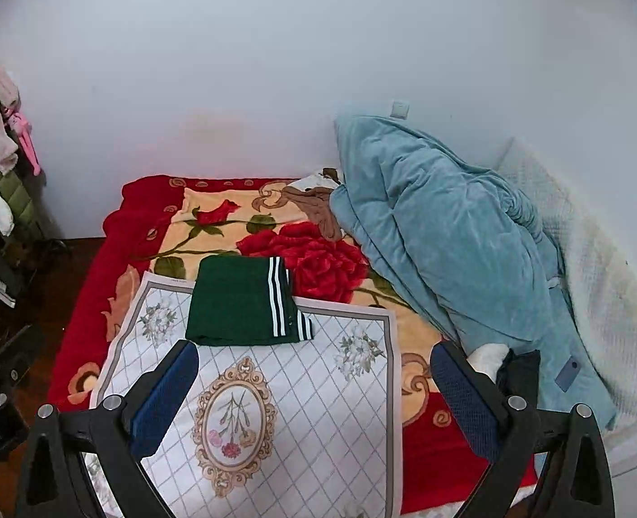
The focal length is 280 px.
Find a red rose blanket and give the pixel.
(316, 249)
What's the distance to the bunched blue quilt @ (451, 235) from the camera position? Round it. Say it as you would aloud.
Sixty-eight centimetres
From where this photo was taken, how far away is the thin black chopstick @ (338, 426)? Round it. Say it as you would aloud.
Can't see any thin black chopstick
